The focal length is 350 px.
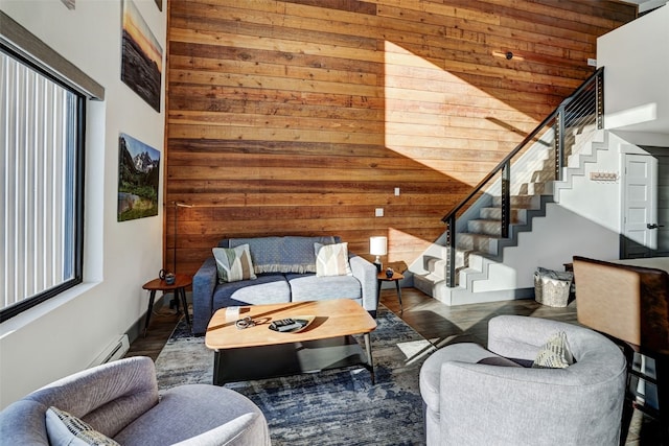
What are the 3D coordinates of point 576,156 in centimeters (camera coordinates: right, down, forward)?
(345, -95, 493)

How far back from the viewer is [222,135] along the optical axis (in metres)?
4.37

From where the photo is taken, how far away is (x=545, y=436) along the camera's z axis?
1.25m

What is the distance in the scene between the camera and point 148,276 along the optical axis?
3715 mm

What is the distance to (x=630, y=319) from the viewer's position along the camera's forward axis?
1.95 metres

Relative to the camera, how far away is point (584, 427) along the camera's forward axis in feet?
4.06

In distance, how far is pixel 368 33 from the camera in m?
4.76

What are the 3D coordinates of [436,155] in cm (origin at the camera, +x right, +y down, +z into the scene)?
(151, -101, 513)

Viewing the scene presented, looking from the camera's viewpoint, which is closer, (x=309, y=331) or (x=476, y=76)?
(x=309, y=331)

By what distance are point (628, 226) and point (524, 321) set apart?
14.9 ft

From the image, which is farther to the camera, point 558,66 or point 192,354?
point 558,66

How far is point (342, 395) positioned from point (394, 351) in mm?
808

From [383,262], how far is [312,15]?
11.5 ft

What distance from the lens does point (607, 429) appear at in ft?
4.24

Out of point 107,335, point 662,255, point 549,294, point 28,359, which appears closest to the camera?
point 28,359

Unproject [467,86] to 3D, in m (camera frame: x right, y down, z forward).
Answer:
(2.01, -2.06, 5.22)

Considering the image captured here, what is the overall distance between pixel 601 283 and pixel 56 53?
3.46 m

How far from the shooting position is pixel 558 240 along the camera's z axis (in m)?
4.75

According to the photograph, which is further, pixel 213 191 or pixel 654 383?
pixel 213 191

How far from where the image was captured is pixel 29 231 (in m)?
1.98

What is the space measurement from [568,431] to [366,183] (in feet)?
12.8

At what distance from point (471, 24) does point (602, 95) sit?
7.00ft

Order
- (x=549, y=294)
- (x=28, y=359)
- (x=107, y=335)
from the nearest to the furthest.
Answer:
(x=28, y=359)
(x=107, y=335)
(x=549, y=294)
